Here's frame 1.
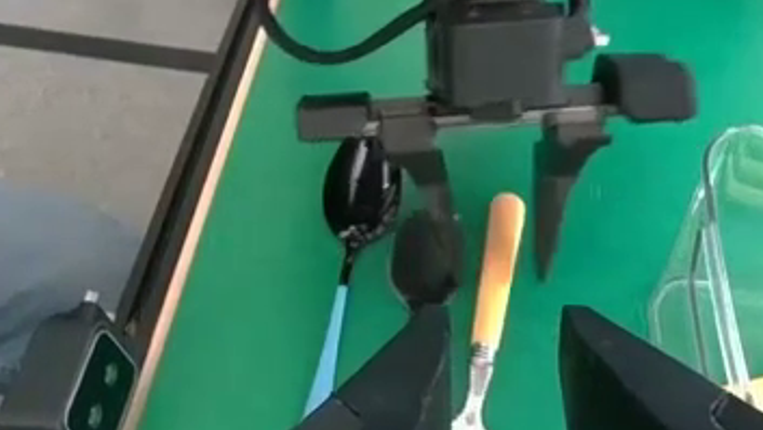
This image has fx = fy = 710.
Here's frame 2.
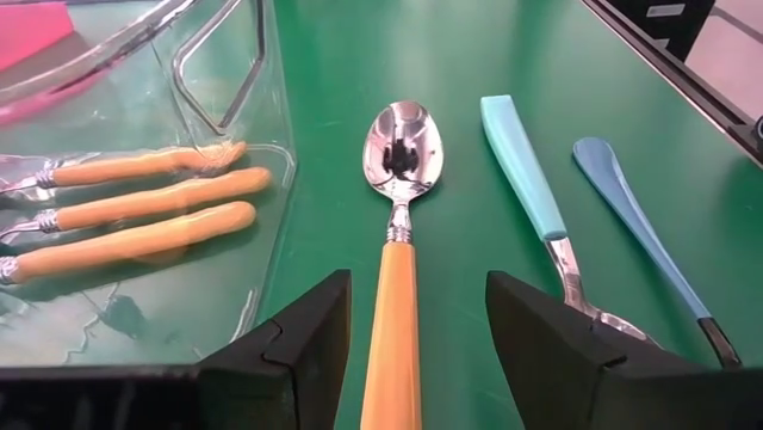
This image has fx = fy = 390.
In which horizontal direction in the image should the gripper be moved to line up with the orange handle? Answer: left
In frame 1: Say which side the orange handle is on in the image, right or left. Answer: right
